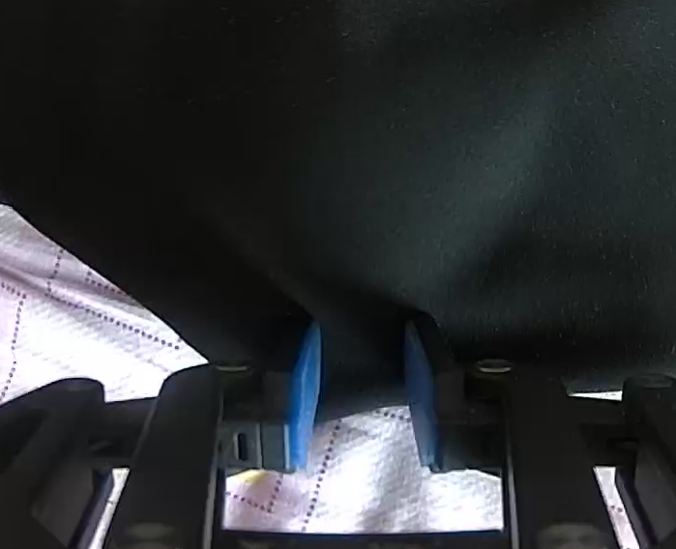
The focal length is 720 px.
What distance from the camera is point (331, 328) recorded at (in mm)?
150

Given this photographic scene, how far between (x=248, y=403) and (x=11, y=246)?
10.5 centimetres

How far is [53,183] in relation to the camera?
0.173 meters

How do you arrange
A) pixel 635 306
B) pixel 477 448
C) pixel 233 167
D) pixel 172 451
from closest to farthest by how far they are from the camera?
pixel 172 451
pixel 477 448
pixel 635 306
pixel 233 167

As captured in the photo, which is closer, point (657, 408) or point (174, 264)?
point (657, 408)

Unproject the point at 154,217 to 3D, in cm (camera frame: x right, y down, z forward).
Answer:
(-4.3, -1.3, 16.7)

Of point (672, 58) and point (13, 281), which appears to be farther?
point (13, 281)

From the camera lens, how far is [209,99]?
0.164 meters

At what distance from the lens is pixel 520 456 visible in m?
0.078

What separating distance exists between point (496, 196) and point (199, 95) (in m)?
0.073

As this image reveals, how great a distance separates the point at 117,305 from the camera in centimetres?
17.0

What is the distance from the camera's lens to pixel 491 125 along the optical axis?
0.495 ft

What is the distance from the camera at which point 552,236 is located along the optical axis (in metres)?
0.140

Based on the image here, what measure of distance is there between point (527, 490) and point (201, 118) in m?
0.122

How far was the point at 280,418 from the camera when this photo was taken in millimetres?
103

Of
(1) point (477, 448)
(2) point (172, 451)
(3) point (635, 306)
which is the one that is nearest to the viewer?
(2) point (172, 451)

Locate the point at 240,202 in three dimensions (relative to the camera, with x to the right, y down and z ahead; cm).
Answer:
(-2.2, -1.6, 16.2)

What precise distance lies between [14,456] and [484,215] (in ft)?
0.331

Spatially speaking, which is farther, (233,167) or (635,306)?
(233,167)

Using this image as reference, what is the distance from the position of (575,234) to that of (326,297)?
0.174 feet

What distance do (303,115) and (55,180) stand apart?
0.218 ft

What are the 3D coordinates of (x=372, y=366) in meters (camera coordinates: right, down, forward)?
(0.007, 0.019, 0.147)

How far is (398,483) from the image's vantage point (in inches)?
6.16
